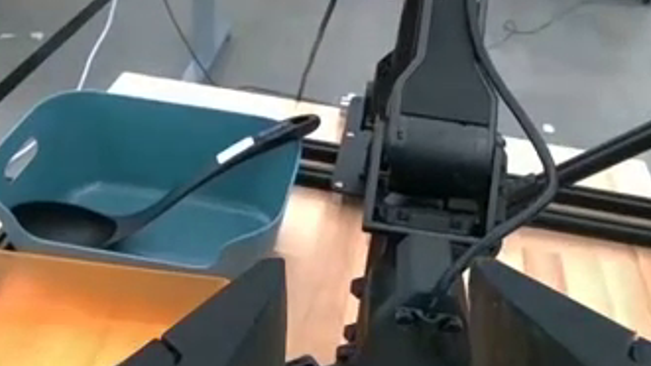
In camera coordinates, pixel (414, 205) has a depth of 380 mm.
By my estimate, pixel (189, 36) is 2865 mm from the camera.
A straight line from pixel (50, 26) to pixel (414, 205) would be 2877 mm long.
Checking pixel (50, 26) against pixel (591, 339), the farther from the camera turns out to be pixel (50, 26).
Looking at pixel (549, 130) and pixel (134, 156), the one further back is pixel (549, 130).
